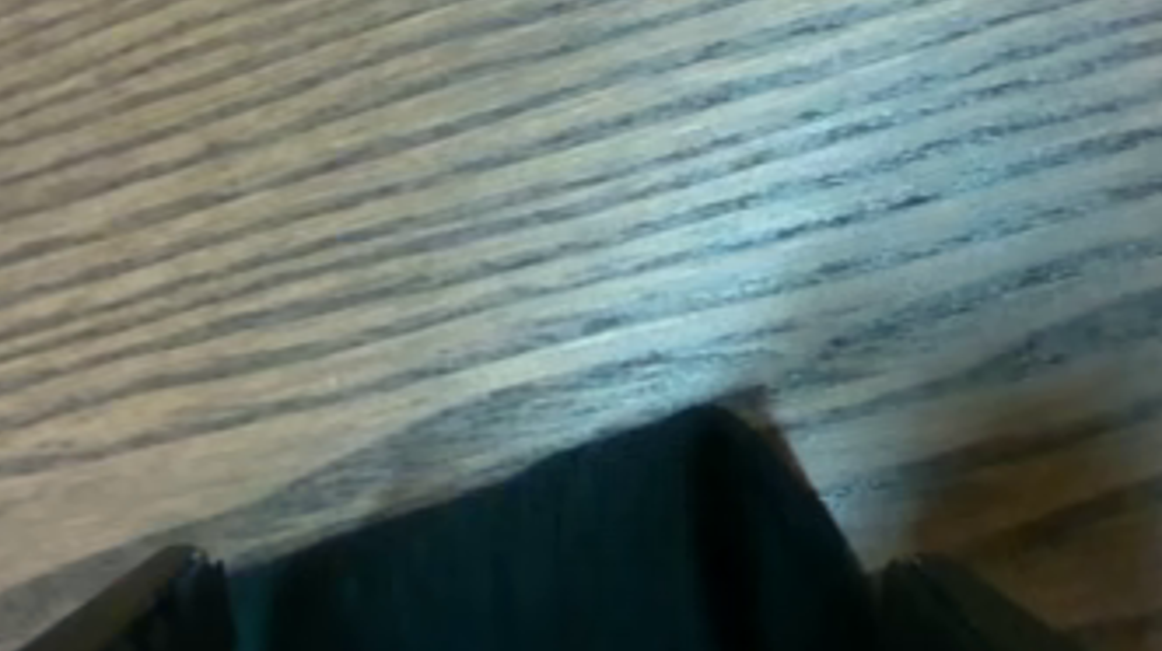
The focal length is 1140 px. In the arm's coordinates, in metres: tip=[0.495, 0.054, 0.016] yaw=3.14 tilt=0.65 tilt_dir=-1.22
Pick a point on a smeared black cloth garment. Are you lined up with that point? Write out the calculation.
Smeared black cloth garment: pixel (603, 649)
Spot straight below the gripper: (600, 575)
Offset right in the image ≈ 0.000 m
Offset up in the image ≈ -0.007 m
Image right, in the arm's axes = (cos(yaw), sin(yaw)) = (cos(3.14), sin(3.14)) = (-1.000, 0.002)
Image up, in the arm's axes = (-sin(yaw), cos(yaw)) = (-0.002, -1.000)
Move = offset right × image right + offset up × image up = 0.000 × (-1.000, 0.002) + (-0.007) × (-0.002, -1.000) = (0.000, 0.007) m
New position = tip + move = (0.495, 0.054) + (0.000, 0.007) = (0.495, 0.061) m
Distance to move = √(0.000² + 0.007²) = 0.007 m
Lined up (within 0.02 m)? 0.007 < 0.02, so yes
